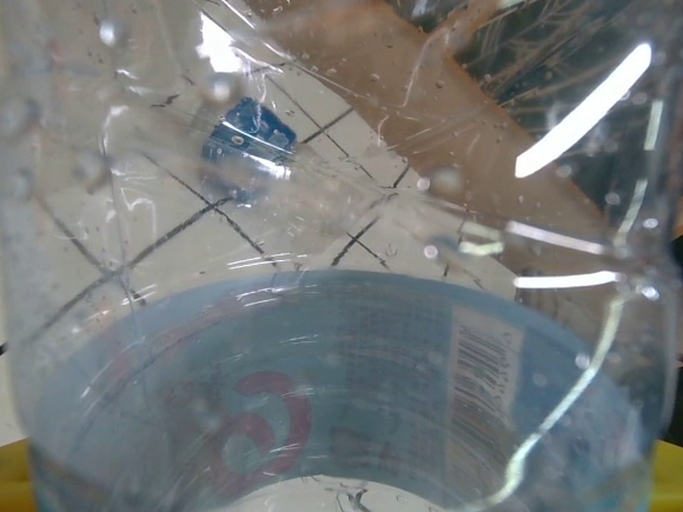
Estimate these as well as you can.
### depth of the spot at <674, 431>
Approx. 326 millimetres

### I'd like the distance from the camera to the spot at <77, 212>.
Approx. 278 millimetres

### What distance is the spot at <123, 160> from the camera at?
Approx. 314 millimetres

